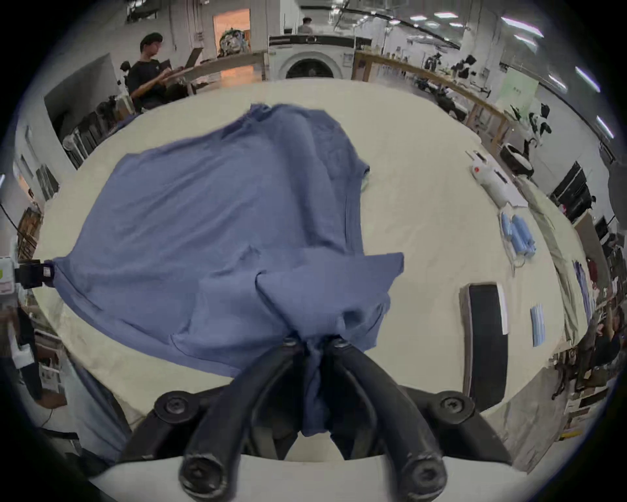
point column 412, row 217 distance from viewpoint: 23.0 centimeters
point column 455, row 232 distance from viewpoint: 22.1 centimeters
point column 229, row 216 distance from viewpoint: 21.7 centimeters
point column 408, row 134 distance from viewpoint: 35.4 centimeters
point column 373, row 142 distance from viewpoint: 31.5 centimeters
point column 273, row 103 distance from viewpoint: 41.9 centimeters
